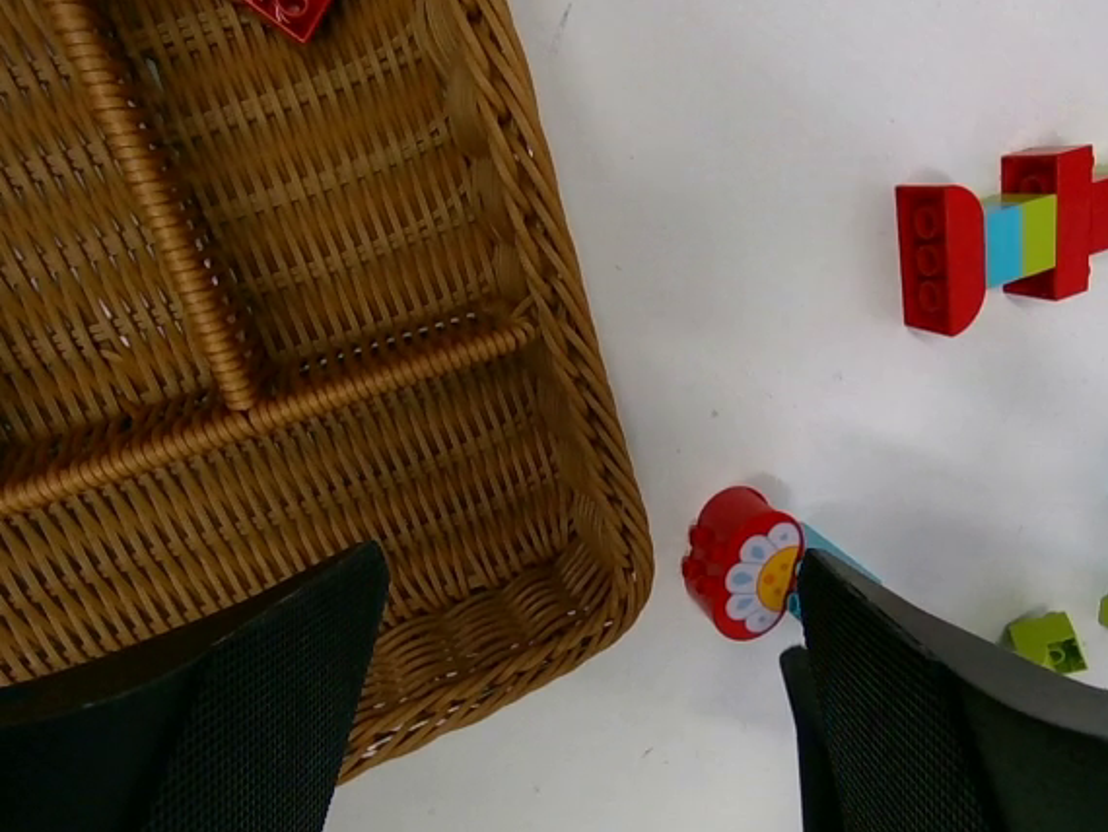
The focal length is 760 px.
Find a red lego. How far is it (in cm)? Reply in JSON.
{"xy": [939, 214], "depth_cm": 30.8}
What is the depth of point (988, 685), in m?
0.082
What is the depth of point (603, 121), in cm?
28.0
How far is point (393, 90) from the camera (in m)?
0.250
